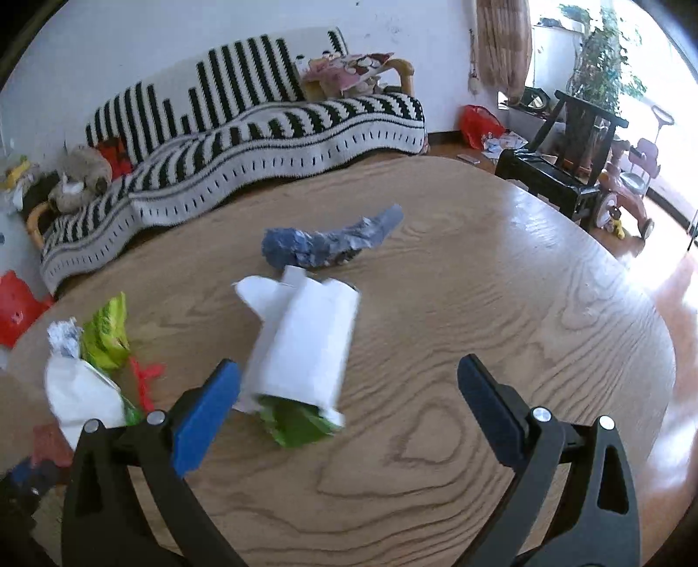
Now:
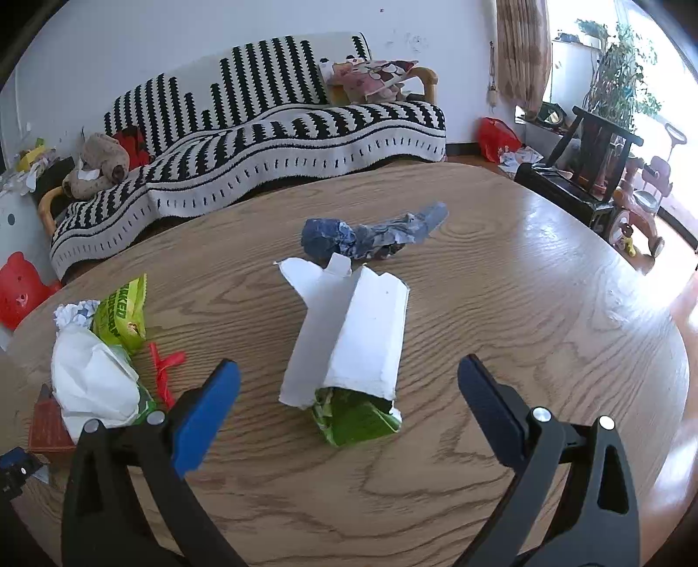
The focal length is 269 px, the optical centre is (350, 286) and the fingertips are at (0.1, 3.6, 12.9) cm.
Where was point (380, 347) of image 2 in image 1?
[316, 357]
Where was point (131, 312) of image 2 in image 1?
[114, 328]
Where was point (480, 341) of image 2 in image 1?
[435, 345]
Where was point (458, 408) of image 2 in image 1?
[407, 415]
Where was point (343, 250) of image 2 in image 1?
[300, 259]
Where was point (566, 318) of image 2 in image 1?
[533, 317]
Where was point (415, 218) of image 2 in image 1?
[370, 223]
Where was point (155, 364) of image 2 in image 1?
[137, 376]
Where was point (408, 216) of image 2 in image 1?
[364, 222]
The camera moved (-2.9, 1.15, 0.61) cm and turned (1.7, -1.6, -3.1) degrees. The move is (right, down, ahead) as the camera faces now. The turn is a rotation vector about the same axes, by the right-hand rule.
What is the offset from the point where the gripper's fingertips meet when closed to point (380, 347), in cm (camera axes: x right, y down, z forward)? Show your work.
Match in image 1: (316, 357)
Lens distortion: small
Corrected for the turn = (316, 357) rotated by (-1.7, 1.6, 3.1) degrees = (319, 364)
Disparity in x = 319 - 380 = -61 px
Pixels from centre = 319 - 350 = -31 px
Depth = (focal length · move right - pixels from centre · move ahead) / disparity = (269 · (-2.9) - (-31) · 0.61) / (-61) = (-780.1 - (-18.91)) / (-61) = -761.19 / (-61) = 12.5 cm
Right of the camera = (x - centre x) · depth / focal length = (380 - 350) · 12.5 / 269 = 1.4 cm
Down from the camera = (y - centre y) · depth / focal length = (347 - 286) · 12.5 / 269 = 2.8 cm
Offset = (right, down, depth) - fingertips = (1.4, 2.8, 12.5) - (0.1, 3.6, 12.9) = (1.3, -0.8, -0.4) cm
If I closed now, would that point be between the fingertips? yes
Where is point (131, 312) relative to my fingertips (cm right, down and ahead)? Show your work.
Match in image 1: (114, 328)
Lens distortion: too large to triangulate
Estimated depth ≈ 17.1 cm
Right of the camera ≈ -18.7 cm
Down from the camera ≈ 2.3 cm
Offset = (right, down, depth) - fingertips = (-18.7, 2.3, 17.1) - (0.1, 3.6, 12.9) = (-18.8, -1.3, 4.2) cm
If I closed now, would that point be between the fingertips? no
